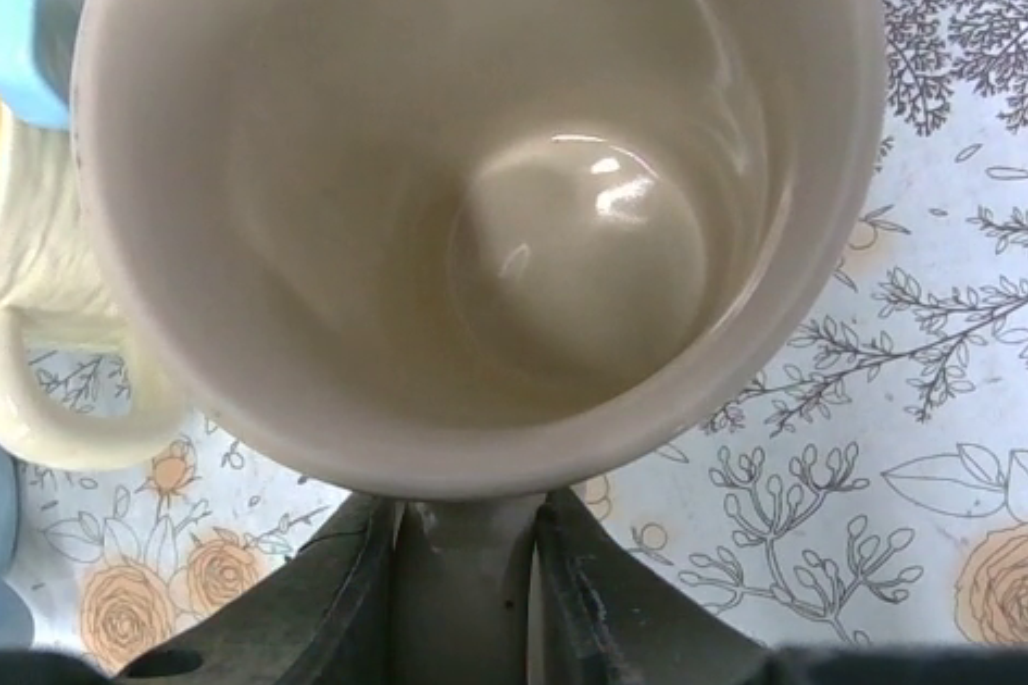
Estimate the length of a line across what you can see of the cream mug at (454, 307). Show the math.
Real span ~ 7.6 cm
Edge pixels: (124, 307), (807, 307)
Span in pixels = 807 - 124 = 683 px
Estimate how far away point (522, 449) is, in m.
0.101
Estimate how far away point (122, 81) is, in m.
0.114
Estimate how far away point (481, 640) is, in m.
0.119
